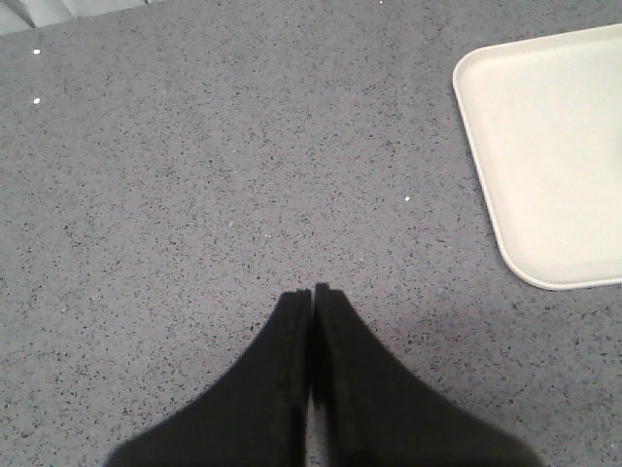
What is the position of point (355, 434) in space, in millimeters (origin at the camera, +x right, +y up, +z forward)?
(6, -29, 63)

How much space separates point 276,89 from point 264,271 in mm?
185

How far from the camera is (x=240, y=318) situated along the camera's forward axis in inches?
13.87

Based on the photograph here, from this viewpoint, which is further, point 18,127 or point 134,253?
point 18,127

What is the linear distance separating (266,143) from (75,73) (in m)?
0.245

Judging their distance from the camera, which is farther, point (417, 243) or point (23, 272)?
point (23, 272)

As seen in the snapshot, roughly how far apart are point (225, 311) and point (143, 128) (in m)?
0.209

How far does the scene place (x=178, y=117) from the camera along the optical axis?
1.506 ft

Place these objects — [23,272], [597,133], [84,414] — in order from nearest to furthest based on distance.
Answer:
[84,414] < [597,133] < [23,272]

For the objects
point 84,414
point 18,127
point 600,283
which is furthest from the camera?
point 18,127

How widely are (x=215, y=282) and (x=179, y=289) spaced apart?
1.14 inches

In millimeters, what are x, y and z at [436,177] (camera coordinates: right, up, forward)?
(100, 27, 382)

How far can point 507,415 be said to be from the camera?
295 millimetres

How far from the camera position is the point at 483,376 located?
30.7cm

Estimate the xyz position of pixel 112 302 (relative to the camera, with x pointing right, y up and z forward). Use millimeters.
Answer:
(-156, -71, 376)

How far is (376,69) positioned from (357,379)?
1.334 feet

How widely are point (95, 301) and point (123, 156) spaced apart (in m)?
0.140

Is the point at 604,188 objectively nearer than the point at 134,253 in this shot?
Yes

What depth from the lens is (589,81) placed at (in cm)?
39.8

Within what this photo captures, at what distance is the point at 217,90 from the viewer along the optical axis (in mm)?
468

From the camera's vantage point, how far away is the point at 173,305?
14.40 inches

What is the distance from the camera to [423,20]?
0.466m

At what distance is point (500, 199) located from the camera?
1.182 ft
